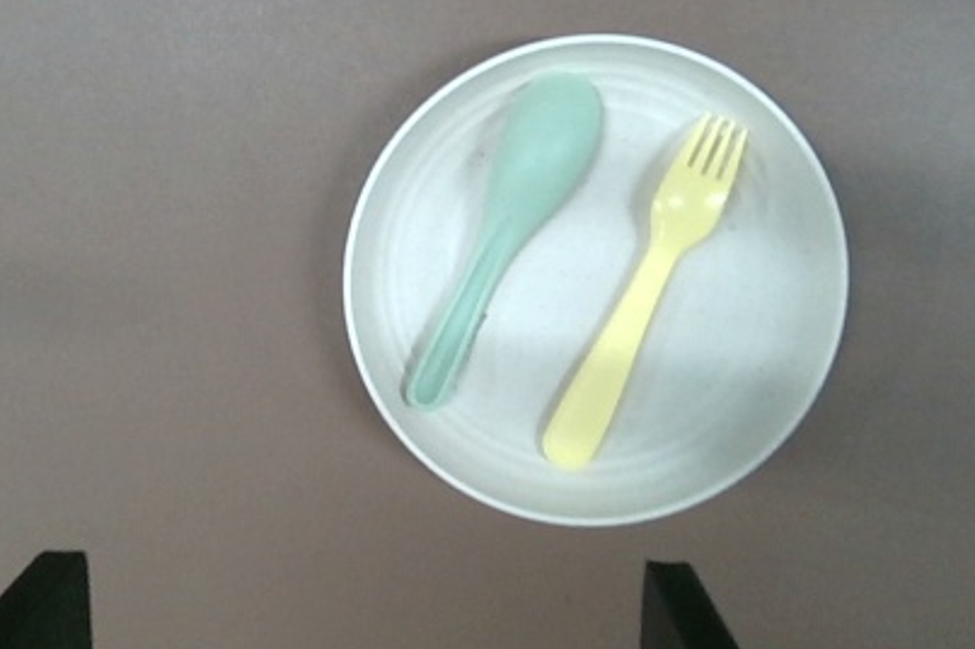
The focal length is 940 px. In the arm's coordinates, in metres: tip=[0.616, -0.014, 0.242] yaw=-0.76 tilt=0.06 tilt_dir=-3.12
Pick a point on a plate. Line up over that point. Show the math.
Plate: at (739, 354)
Going straight down, the gripper lands at: (428, 328)
Gap right in the image ≈ 0.131 m
Gap up in the image ≈ -0.012 m
Image right, in the arm's axes = (cos(yaw), sin(yaw)) = (cos(-0.76), sin(-0.76)) = (0.725, -0.689)
Image up, in the arm's axes = (-sin(yaw), cos(yaw)) = (0.689, 0.725)
Move = gap right × image right + gap up × image up = 0.131 × (0.725, -0.689) + (-0.012) × (0.689, 0.725) = (0.087, -0.099) m
Goal = tip + move = (0.616, -0.014) + (0.087, -0.099) = (0.703, -0.113) m
Distance to move = √(0.087² + (-0.099)²) = 0.132 m
Lined up to begin with (within 0.02 m)? 0.132 ≥ 0.02, so no
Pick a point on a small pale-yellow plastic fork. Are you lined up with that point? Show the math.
Small pale-yellow plastic fork: at (700, 175)
Going straight down, the gripper lands at: (428, 328)
Gap right in the image ≈ 0.110 m
Gap up in the image ≈ 0.064 m
Image right, in the arm's axes = (cos(yaw), sin(yaw)) = (cos(-0.76), sin(-0.76)) = (0.725, -0.689)
Image up, in the arm's axes = (-sin(yaw), cos(yaw)) = (0.689, 0.725)
Move = gap right × image right + gap up × image up = 0.110 × (0.725, -0.689) + 0.064 × (0.689, 0.725) = (0.124, -0.029) m
Goal = tip + move = (0.616, -0.014) + (0.124, -0.029) = (0.740, -0.043) m
Distance to move = √(0.124² + (-0.029)²) = 0.127 m
Lined up (within 0.02 m)? 0.127 ≥ 0.02, so no
